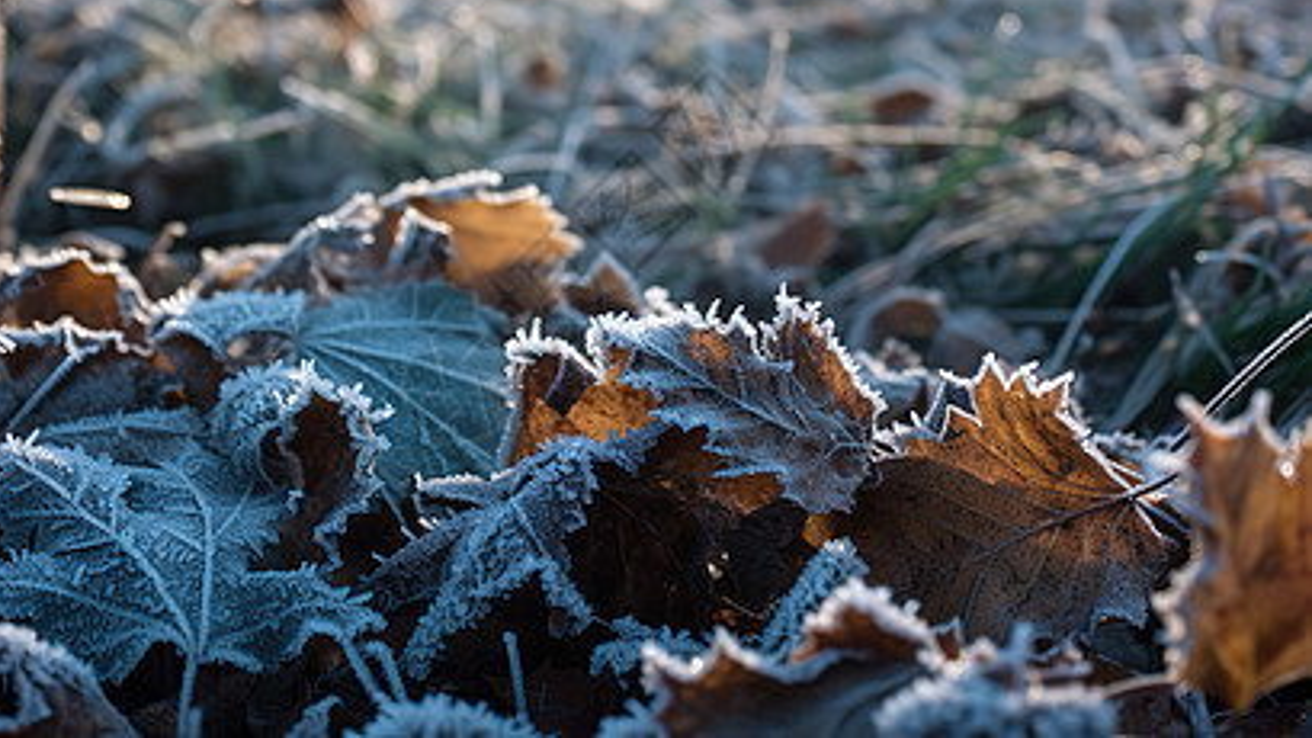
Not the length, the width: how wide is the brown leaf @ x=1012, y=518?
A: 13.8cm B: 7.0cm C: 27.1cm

B

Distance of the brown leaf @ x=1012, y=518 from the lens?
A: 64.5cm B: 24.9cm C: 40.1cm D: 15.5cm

C

